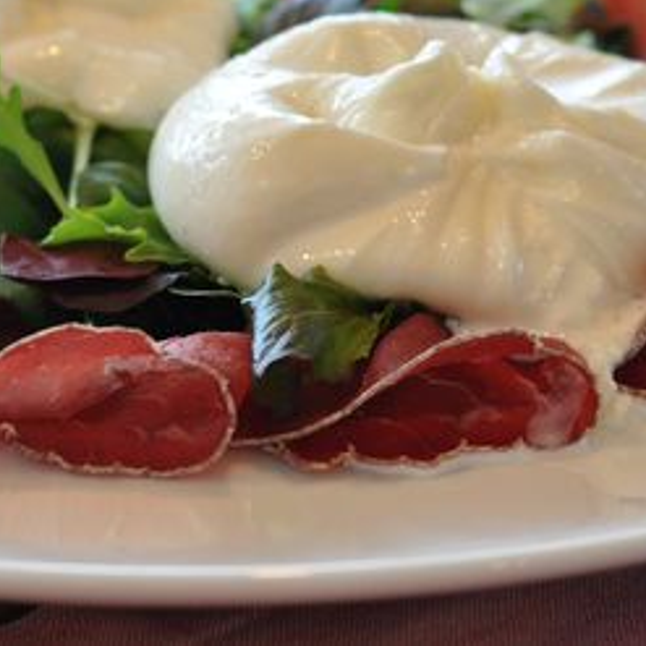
camera-to-fresh herb garnish at (x=40, y=163) distance (cm) = 54.9
spatial distance the fresh herb garnish at (x=40, y=163) to the cured meat slice at (x=443, y=401) (cm) = 9.2
the creamy white cheese at (x=443, y=173) camera range (cm) = 51.6
estimated depth of the cured meat slice at (x=443, y=401) (cm) = 49.4
pixel (x=576, y=328) distance from lens (cm) = 50.7
depth of pixel (x=477, y=87) (cm) = 52.9
measured depth of pixel (x=474, y=228) (cm) = 50.9
